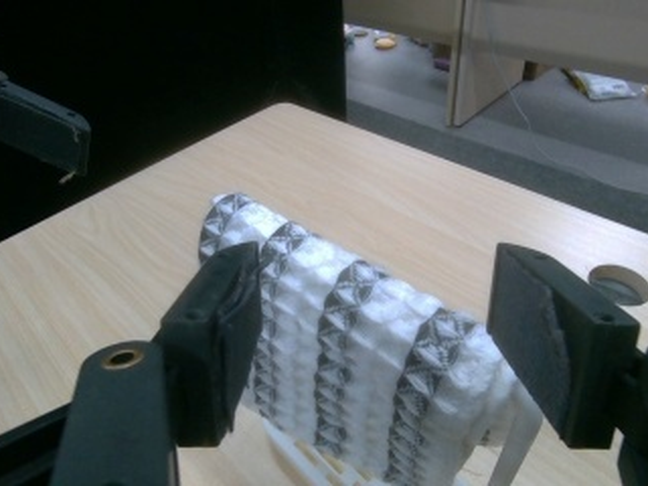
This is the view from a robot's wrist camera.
Would the surface at [327, 432] be farther from the viewpoint than the surface at [241, 158]? Reply YES or NO.
NO
Would the surface at [614, 23] be farther from the viewpoint than the surface at [406, 27]? Reply YES or NO.
NO
Would the surface at [517, 412] be farther from the viewpoint than the surface at [165, 276]? Reply YES or NO.
NO
Between the surface at [71, 331] and the surface at [165, 276], what's the distance? Answer in cm. Tell me briefly.
From the surface at [71, 331] to the surface at [165, 276] it is 9.4 cm.
Distance of the surface at [71, 331] from the lens? Answer in cm. Tell me briefly.
From where the picture was taken, the surface at [71, 331] is about 40.6 cm away.
From the surface at [241, 158], how far is the surface at [406, 27]? Answer in cm. Tell me briefly.
The Euclidean distance from the surface at [241, 158] to the surface at [406, 27] measures 139.3 cm.
How far do you reckon the surface at [517, 412] is from the surface at [327, 432]? Answer in cm. Tell me briefly.
distance from the surface at [517, 412] to the surface at [327, 432] is roughly 9.3 cm
